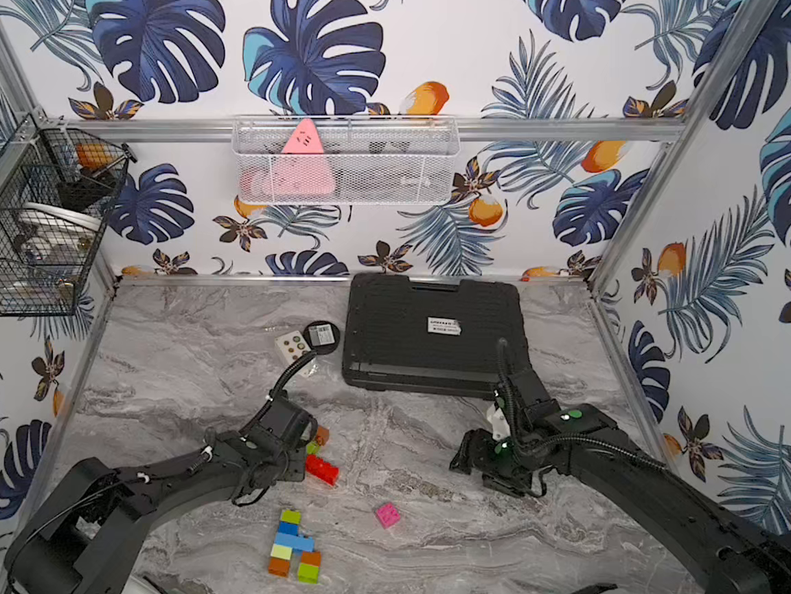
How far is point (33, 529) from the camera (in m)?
0.466
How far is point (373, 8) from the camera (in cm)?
81.0
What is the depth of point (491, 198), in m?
1.096
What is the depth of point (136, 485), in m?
0.496
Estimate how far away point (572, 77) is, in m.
0.900
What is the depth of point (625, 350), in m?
1.172
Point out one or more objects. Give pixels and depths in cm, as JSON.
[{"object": "lime green lego brick", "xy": [307, 574], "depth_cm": 80.8}, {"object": "black plastic tool case", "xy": [395, 333], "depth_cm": 105.2}, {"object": "black round tape measure", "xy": [322, 336], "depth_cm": 111.3}, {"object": "black wire basket", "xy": [25, 240], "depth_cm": 84.8}, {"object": "pink triangle card", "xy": [301, 170], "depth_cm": 92.5}]
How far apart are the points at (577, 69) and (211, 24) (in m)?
0.623
